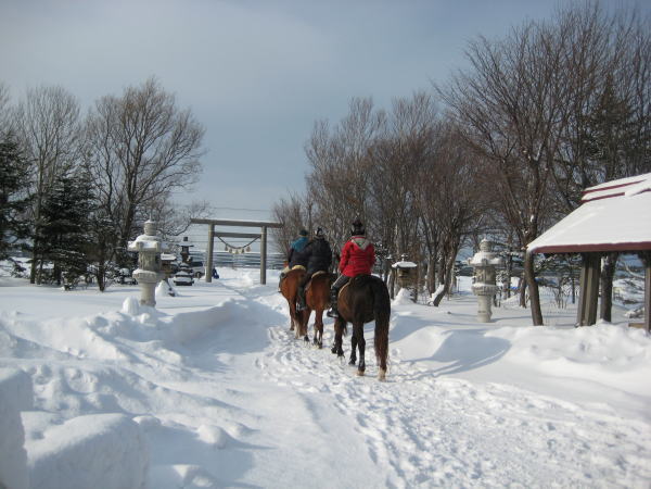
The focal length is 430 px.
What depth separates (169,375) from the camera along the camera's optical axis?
541 centimetres

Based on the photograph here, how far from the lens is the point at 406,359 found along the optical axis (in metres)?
7.55

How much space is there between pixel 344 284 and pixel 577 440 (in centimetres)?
411

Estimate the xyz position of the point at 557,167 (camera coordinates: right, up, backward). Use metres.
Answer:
(7.25, 2.39, -13.40)

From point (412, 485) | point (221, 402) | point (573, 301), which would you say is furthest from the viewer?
point (573, 301)

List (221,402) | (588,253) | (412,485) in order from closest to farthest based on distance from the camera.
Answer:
(412,485)
(221,402)
(588,253)

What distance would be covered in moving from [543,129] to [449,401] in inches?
303

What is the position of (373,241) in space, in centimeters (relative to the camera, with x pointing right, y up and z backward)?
(290, 16, -2567)

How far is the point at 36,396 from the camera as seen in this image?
3371 mm

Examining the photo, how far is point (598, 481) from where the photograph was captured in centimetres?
313

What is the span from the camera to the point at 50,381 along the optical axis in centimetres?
361

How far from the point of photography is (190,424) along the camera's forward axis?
3646 millimetres

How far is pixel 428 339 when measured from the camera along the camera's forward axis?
856 cm

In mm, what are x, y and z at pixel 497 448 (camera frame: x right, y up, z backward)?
(1486, -1758, -3699)

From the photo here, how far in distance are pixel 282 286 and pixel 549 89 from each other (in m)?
7.80

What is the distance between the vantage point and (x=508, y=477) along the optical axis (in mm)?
3188

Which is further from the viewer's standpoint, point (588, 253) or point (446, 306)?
point (446, 306)

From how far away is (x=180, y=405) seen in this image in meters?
4.15

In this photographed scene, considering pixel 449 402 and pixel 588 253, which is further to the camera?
pixel 588 253

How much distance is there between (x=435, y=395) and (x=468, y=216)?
15.8m

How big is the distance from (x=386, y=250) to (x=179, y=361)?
18.7 m

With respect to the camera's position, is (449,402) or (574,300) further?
(574,300)

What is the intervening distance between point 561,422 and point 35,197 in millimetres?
20368
